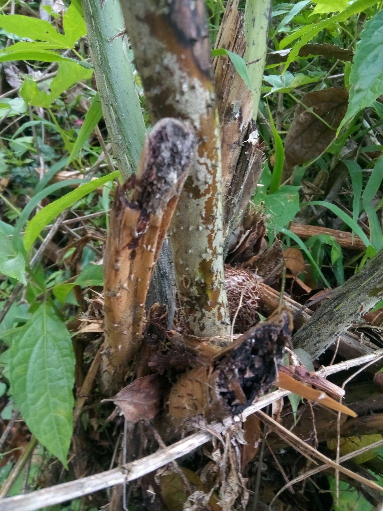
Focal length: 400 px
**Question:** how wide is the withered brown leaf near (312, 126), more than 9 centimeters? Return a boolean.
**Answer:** false

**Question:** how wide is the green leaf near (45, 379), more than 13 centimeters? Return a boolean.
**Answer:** false

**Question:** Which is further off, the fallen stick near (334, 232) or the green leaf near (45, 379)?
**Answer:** the fallen stick

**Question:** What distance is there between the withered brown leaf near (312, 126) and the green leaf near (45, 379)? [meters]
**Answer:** roughly 0.457 meters

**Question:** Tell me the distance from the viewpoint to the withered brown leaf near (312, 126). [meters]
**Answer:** roughly 0.555 meters

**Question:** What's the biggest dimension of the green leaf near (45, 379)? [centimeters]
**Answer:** roughly 15.2 centimeters

